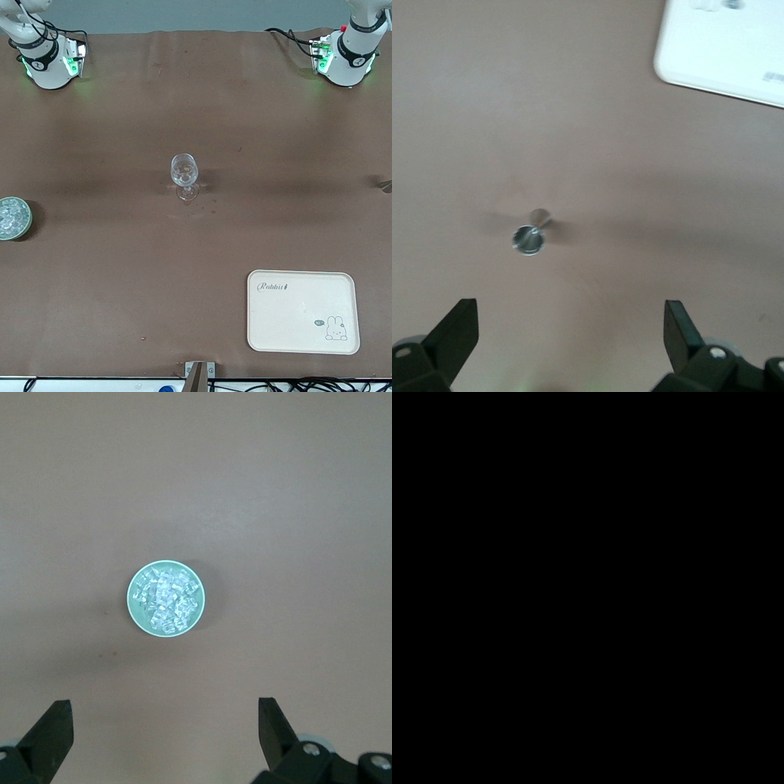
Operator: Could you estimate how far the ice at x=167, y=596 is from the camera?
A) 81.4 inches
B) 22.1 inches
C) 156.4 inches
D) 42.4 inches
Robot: B) 22.1 inches
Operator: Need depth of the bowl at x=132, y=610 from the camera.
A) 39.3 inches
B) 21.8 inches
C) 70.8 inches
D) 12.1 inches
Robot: B) 21.8 inches
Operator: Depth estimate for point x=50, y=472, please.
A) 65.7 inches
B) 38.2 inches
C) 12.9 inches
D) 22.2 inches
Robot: D) 22.2 inches
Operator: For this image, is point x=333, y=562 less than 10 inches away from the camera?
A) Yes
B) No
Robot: B) No
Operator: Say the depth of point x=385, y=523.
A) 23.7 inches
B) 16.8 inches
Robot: A) 23.7 inches
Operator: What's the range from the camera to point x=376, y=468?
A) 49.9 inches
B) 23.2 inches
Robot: B) 23.2 inches
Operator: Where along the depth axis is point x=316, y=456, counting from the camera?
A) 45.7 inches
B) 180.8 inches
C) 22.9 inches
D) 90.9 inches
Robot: C) 22.9 inches
